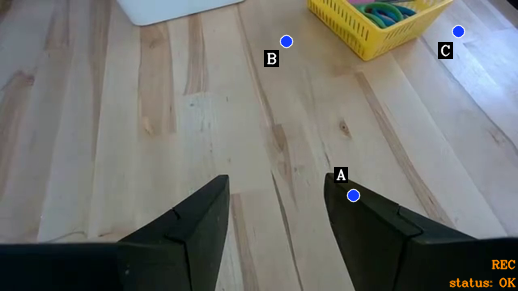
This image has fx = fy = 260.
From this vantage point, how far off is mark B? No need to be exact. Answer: 34 cm.
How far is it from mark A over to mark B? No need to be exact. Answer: 29 cm.
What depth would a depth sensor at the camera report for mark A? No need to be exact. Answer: 9 cm.
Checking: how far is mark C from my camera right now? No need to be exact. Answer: 33 cm.
